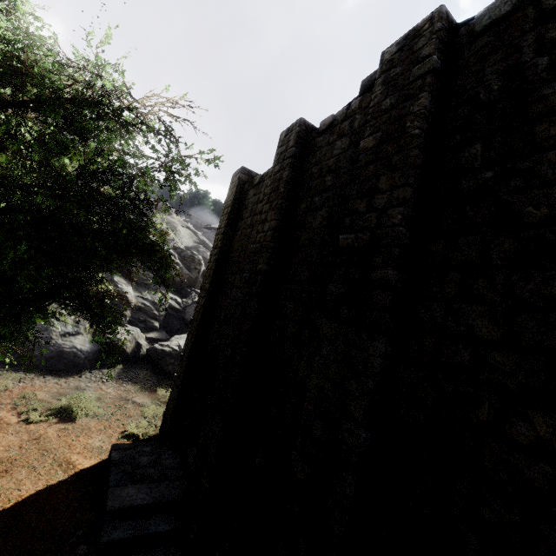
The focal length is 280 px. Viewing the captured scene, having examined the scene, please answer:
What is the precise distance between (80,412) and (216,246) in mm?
9471

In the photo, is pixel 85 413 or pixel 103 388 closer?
pixel 85 413

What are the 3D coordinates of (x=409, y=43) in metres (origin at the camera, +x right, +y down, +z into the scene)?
(2.43, -4.33, 5.14)

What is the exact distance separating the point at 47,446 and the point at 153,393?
6085 mm

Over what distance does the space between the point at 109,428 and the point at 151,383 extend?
194 inches

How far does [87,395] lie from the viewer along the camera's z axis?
45.1 ft

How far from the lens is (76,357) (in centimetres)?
1561

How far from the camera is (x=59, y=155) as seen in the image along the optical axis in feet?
12.7

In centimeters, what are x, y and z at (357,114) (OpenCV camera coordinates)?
(190, -392, 665)

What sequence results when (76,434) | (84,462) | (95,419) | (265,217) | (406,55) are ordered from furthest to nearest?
(95,419) → (76,434) → (84,462) → (265,217) → (406,55)

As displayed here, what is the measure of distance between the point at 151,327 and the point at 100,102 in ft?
68.4

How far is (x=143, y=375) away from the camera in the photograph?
17.3 m

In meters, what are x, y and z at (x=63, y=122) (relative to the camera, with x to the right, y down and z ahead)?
(-3.14, -2.27, 4.08)

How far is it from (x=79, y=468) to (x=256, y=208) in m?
10.8

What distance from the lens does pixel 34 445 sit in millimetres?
9656

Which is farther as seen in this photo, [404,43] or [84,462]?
[84,462]

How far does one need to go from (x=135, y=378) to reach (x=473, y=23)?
64.9 feet

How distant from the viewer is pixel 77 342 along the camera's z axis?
1620 centimetres

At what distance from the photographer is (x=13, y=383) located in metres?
12.8

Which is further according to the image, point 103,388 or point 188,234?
point 188,234

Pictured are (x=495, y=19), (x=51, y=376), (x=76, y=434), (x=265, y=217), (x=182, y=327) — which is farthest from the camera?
(x=182, y=327)

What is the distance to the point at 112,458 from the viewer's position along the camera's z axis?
9.44 meters

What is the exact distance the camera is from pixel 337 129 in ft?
23.7
